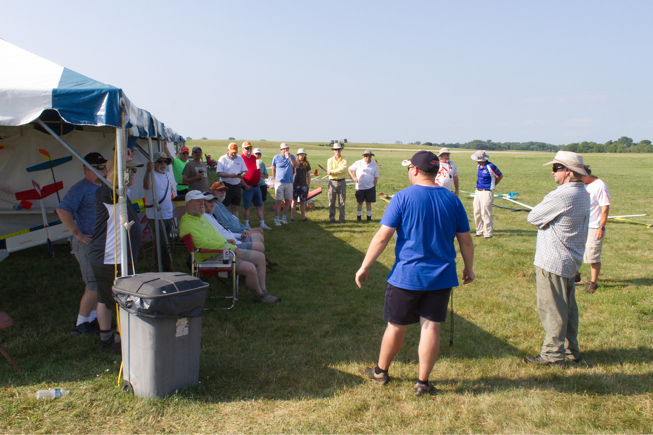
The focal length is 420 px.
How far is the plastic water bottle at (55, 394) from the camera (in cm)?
291.6
